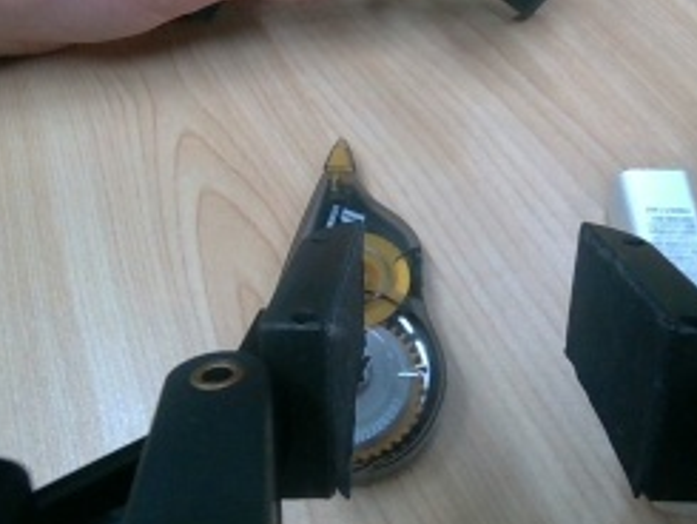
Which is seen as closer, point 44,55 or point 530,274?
point 530,274

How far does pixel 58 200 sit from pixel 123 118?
3.9 cm

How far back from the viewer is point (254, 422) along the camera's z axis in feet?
0.210

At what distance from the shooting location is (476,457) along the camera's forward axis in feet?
0.498

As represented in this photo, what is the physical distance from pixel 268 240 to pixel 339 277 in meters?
0.109

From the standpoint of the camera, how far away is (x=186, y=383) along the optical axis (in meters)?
0.071

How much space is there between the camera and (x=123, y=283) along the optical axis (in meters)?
0.190

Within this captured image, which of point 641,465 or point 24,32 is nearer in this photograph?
point 641,465

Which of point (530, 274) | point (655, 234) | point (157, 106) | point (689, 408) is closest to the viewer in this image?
point (689, 408)

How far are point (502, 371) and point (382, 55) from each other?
0.433 feet

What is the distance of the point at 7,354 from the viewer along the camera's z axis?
0.596 ft

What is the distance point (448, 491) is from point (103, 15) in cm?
18.3

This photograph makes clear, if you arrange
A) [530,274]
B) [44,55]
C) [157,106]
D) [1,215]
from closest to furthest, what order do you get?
1. [530,274]
2. [1,215]
3. [157,106]
4. [44,55]

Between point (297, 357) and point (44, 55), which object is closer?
point (297, 357)

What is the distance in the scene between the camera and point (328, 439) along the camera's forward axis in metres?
0.078

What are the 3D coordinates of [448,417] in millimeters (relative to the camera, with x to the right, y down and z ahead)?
(26, 40, 158)

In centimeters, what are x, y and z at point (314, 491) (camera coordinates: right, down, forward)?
(-0.4, 2.9, 8.0)

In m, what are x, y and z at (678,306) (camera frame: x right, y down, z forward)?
(0.041, 0.006, 0.074)

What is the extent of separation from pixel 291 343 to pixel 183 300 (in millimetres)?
118

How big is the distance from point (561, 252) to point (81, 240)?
14.8 cm

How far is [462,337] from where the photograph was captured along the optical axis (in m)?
0.169

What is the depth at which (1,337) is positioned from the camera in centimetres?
18.5

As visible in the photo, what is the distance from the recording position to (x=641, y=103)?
8.19 inches
